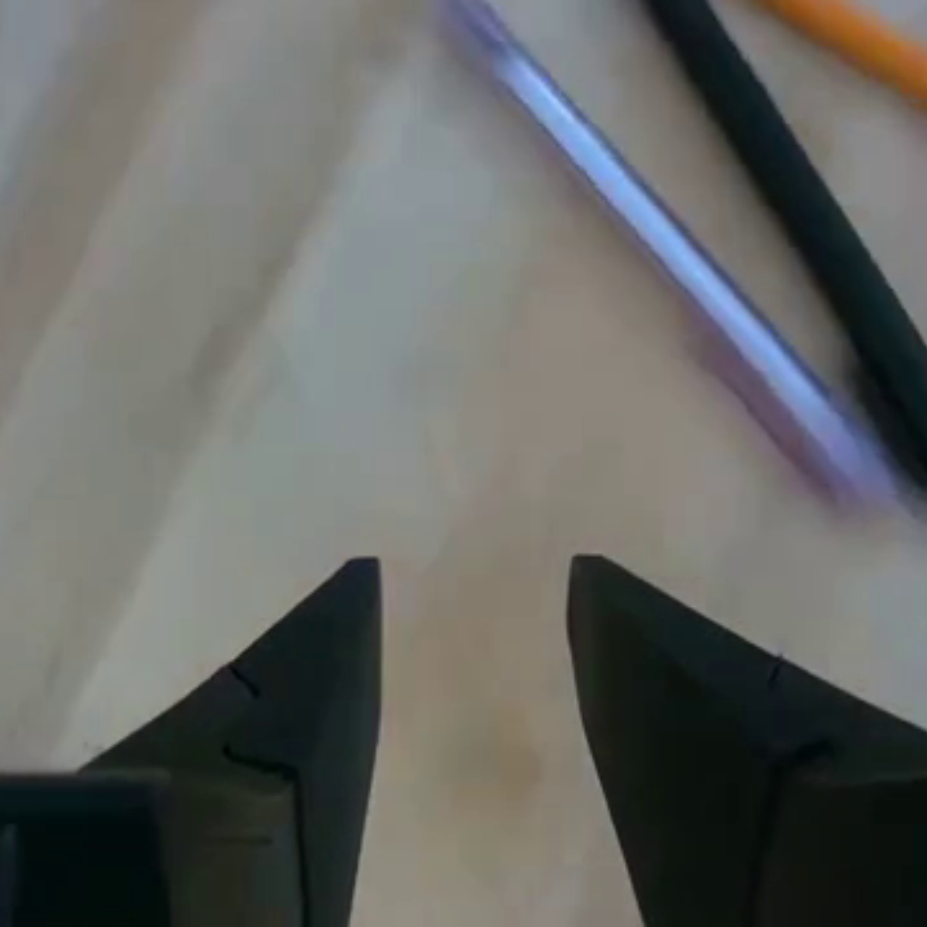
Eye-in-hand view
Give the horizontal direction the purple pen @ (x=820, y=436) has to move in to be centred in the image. left
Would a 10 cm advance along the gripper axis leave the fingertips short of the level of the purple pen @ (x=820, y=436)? No.
